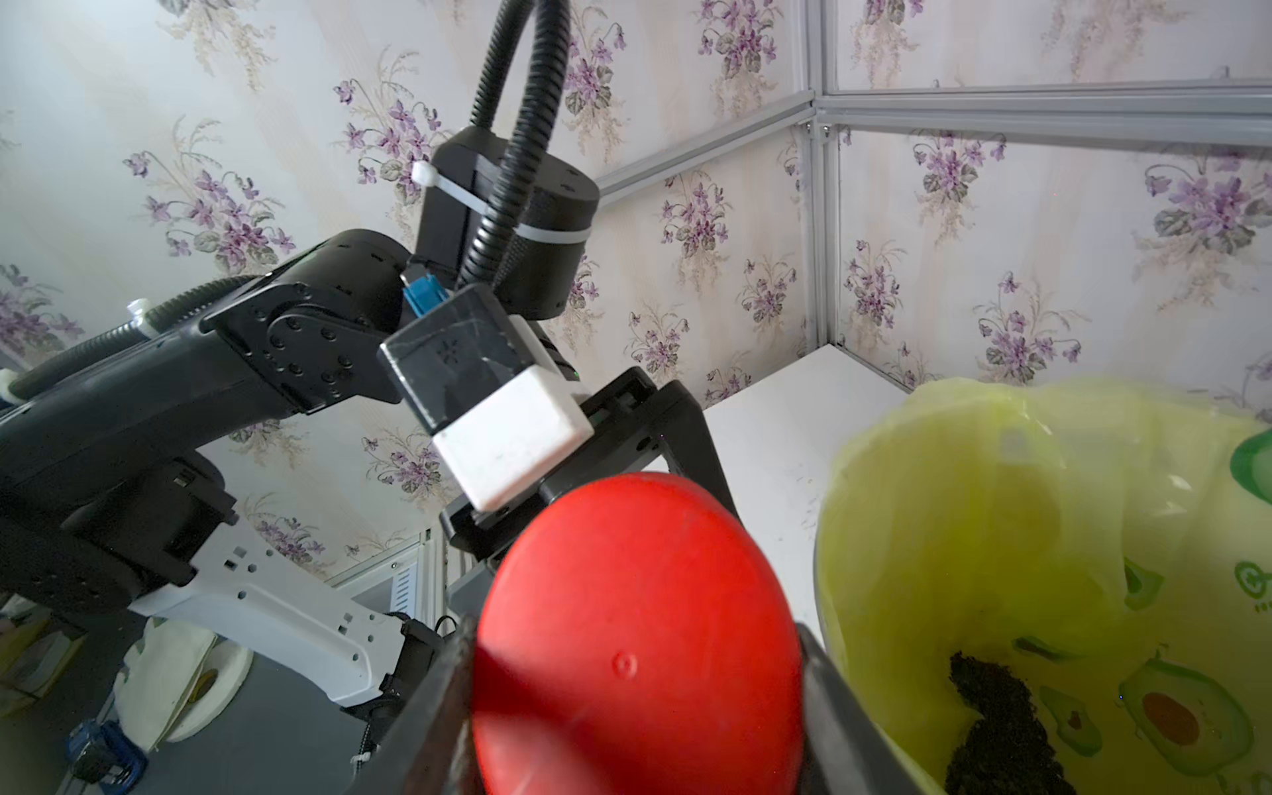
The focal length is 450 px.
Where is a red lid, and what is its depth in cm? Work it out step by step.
Pixel: (638, 669)
Endpoints: (477, 634), (795, 634)
Span in the image = 795 − 477 = 318 px
Real span ≈ 5.8 cm
Depth = focal length × real span / span in the image = 450 × 5.8 / 318 = 8.2 cm
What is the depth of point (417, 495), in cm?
73.9
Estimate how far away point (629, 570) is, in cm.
8.1
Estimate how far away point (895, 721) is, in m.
0.327
